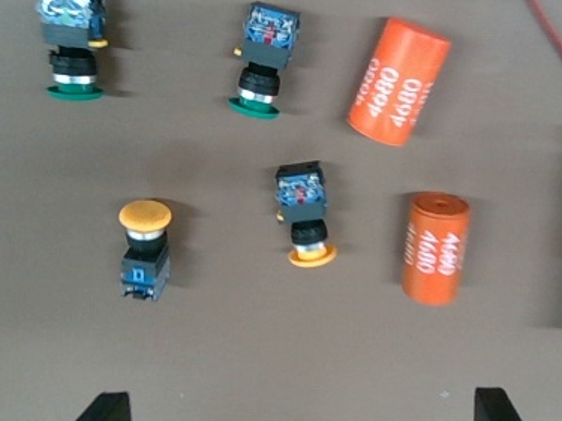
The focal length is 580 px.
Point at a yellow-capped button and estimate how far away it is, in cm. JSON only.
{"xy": [144, 214], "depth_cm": 45.8}
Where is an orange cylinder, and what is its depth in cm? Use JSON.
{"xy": [409, 56], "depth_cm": 39.0}
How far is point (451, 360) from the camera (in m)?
0.535
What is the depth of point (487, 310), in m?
0.514
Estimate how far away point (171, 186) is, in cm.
47.6
